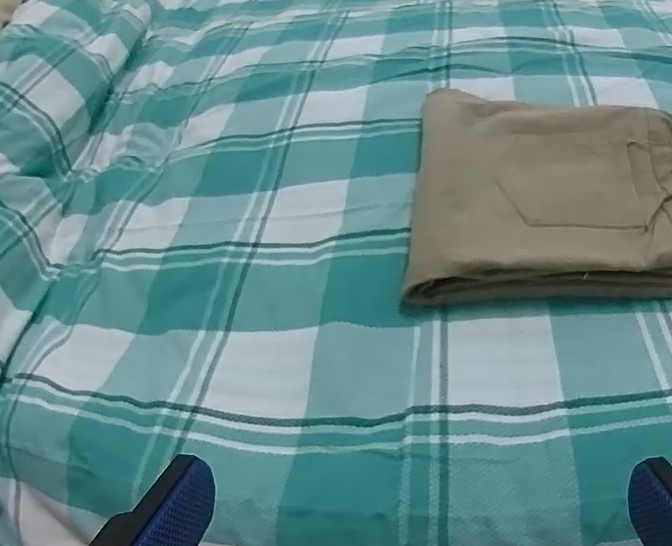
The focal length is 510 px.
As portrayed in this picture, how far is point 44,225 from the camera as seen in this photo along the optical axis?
54.7 centimetres

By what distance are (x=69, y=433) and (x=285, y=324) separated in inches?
7.53

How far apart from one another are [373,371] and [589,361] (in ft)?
0.485

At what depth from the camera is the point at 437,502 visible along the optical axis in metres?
0.254

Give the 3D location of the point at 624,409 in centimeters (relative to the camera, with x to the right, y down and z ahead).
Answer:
(17.5, 8.2, 26.6)

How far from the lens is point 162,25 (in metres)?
0.900

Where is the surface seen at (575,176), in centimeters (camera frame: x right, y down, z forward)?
(20.1, -8.6, 39.3)

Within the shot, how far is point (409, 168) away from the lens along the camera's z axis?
1.590 ft

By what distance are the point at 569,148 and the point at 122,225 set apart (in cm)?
46.7

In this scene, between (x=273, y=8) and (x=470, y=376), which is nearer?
(x=470, y=376)

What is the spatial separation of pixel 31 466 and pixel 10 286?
8.33 inches

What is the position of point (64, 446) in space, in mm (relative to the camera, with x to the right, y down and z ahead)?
(-209, 122, 327)

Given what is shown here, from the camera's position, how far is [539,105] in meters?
0.472

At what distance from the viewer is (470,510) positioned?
246mm

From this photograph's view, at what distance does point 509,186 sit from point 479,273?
0.100m

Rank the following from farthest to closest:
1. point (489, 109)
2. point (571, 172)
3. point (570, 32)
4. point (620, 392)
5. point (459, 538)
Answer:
point (570, 32) → point (489, 109) → point (571, 172) → point (620, 392) → point (459, 538)

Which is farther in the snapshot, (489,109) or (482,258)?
(489,109)

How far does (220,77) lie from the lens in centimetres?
70.1

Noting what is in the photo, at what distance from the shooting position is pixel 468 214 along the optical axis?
393 millimetres

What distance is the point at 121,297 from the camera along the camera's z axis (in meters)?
0.454

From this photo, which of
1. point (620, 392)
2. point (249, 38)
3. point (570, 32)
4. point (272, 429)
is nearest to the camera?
point (620, 392)

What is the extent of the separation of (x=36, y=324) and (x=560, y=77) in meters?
0.638

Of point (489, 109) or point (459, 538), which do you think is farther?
point (489, 109)
